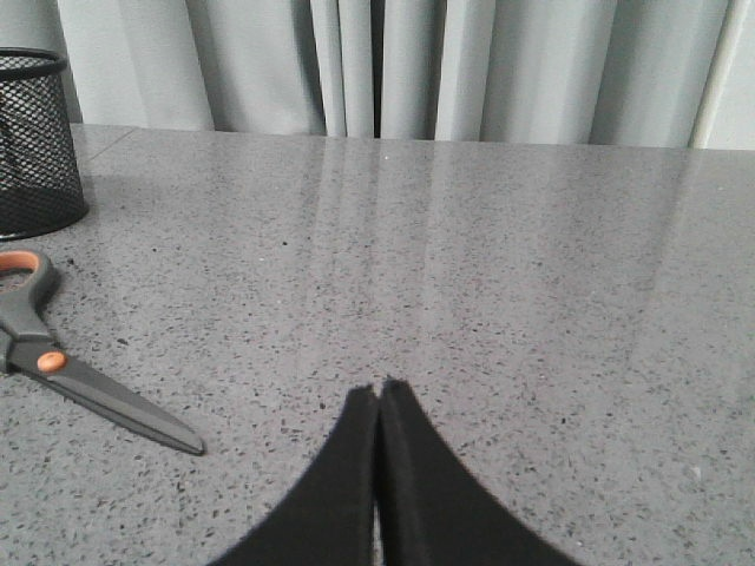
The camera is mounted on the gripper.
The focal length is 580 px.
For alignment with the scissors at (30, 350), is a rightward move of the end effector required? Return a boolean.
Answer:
False
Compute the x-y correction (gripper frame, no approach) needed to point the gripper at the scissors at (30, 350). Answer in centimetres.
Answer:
Left: 14.6 centimetres, down: 4.6 centimetres
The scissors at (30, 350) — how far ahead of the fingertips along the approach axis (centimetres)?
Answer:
12.0 centimetres
